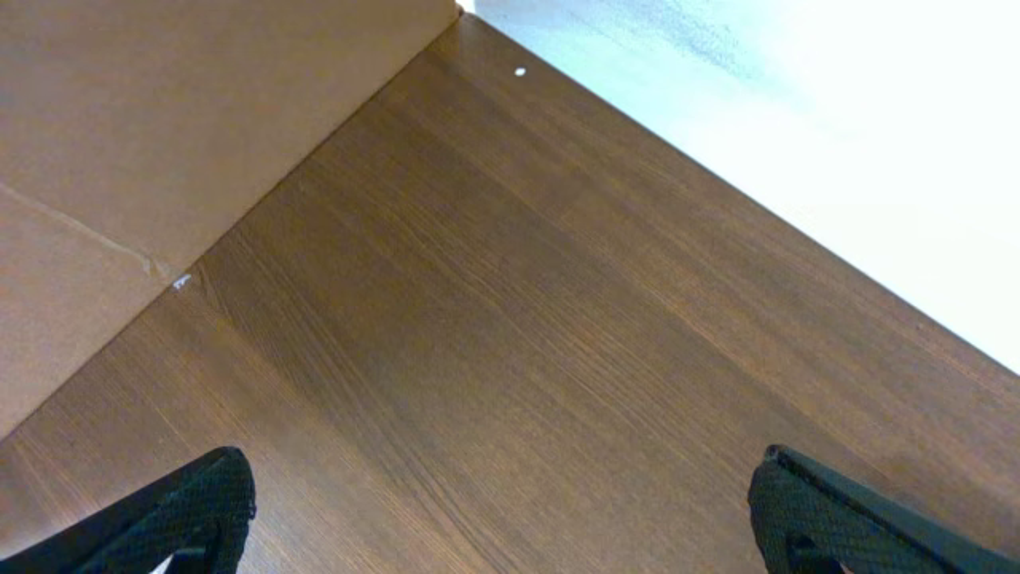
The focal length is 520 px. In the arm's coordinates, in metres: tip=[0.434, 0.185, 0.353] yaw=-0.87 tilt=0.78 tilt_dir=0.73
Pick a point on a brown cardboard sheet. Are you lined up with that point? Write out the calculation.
Brown cardboard sheet: pixel (171, 98)
Spot straight below the gripper: (520, 465)
Offset right in the picture: about -0.267 m
Offset up in the picture: about 0.262 m
Picture right, in the arm's axes = (cos(yaw), sin(yaw)) = (cos(-0.87), sin(-0.87)) = (0.645, -0.764)
Picture up, in the arm's axes = (-sin(yaw), cos(yaw)) = (0.764, 0.645)
Move = offset right * picture right + offset up * picture up = -0.267 * (0.645, -0.764) + 0.262 * (0.764, 0.645) = (0.028, 0.373) m
Target = tip + move = (0.434, 0.185) + (0.028, 0.373) = (0.462, 0.558) m
Length of the move = sqrt(0.028^2 + 0.373^2) = 0.374 m
Lined up (within 0.02 m)? 0.374 >= 0.02, so no
